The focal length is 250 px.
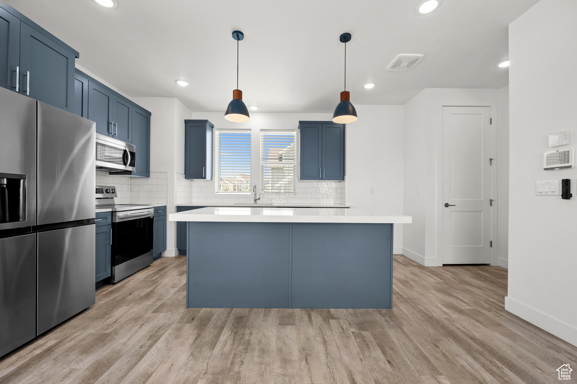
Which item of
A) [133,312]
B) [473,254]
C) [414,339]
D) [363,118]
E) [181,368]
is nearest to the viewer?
[181,368]

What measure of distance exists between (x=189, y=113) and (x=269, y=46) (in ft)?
9.55

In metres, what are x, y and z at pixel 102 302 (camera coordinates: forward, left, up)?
(2.54, 1.88, -1.12)

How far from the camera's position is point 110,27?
98.7 inches

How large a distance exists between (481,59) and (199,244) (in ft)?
12.8

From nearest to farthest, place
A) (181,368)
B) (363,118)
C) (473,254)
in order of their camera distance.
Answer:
1. (181,368)
2. (473,254)
3. (363,118)

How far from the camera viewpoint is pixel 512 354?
67.7 inches

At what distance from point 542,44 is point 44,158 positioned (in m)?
4.07

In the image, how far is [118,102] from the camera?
3574mm

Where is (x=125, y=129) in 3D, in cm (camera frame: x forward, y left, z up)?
(373, 243, 93)

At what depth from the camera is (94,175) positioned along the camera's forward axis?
2381 millimetres

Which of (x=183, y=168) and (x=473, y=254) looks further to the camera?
(x=183, y=168)

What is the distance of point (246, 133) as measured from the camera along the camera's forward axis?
5246 mm

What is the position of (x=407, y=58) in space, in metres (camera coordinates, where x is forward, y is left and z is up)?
(3.04, -1.44, 1.61)

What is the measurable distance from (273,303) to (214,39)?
110 inches

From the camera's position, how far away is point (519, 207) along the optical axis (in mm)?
2303

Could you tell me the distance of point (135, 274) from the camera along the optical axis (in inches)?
135

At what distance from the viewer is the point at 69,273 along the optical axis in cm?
211

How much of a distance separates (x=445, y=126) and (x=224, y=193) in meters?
4.15

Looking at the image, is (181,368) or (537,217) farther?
(537,217)

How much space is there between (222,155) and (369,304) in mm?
4048

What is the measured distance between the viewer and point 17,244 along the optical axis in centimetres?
170

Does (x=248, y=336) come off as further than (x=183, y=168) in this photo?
No
